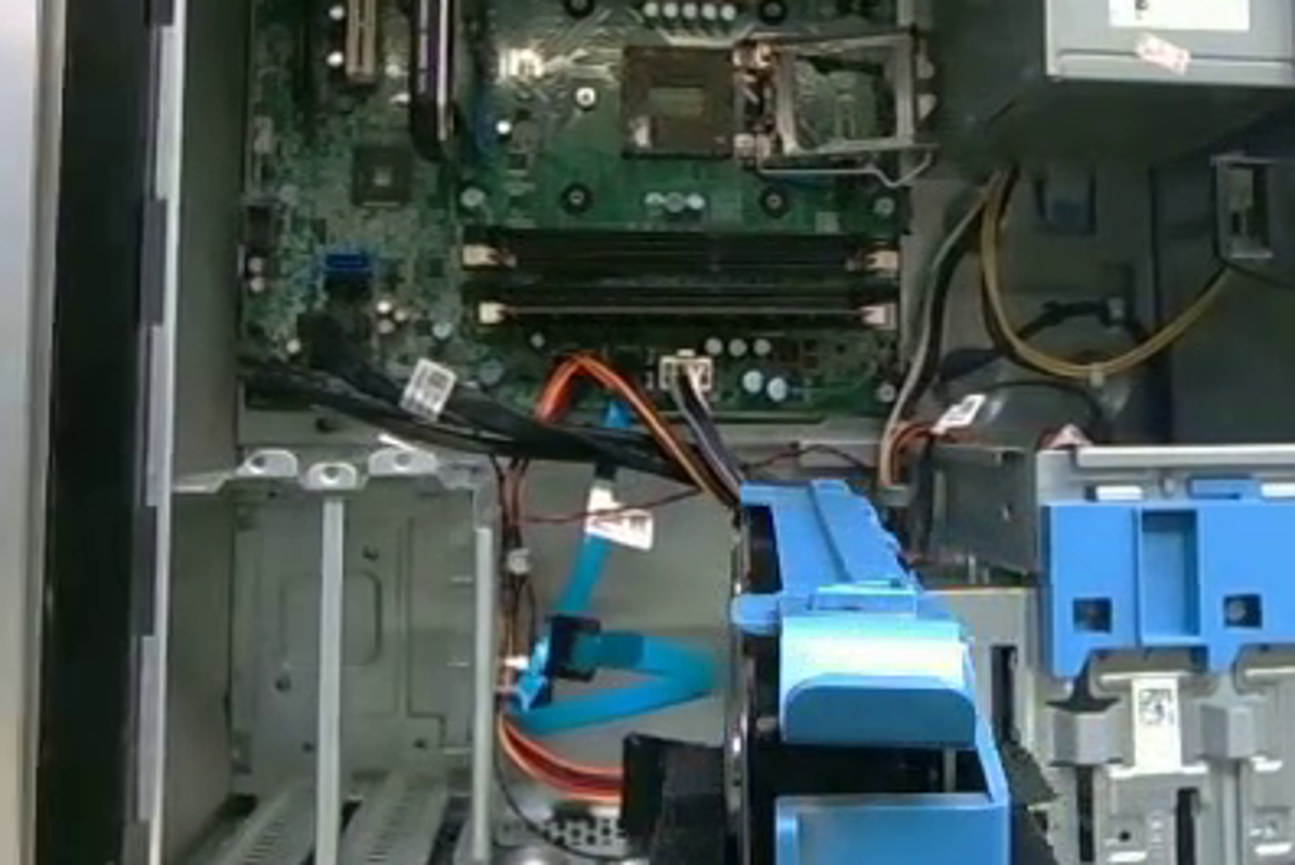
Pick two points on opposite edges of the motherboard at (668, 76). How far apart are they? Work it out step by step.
Physical size ~ 24.7 cm
Edges: (252, 51), (920, 92)
Size in the image = sqrt((920 - 252)**2 + (92 - 51)**2) = 669 px
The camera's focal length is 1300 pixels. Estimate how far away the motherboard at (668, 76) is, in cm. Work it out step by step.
Distance = focal length * physical size / size in the image = 1300 * 24.7 / 669 = 48.0 cm
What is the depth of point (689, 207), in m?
0.491
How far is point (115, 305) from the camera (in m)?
0.313
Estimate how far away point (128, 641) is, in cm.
30.9
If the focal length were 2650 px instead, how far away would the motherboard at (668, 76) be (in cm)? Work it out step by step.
Distance = focal length * physical size / size in the image = 2650 * 24.7 / 669 = 97.8 cm
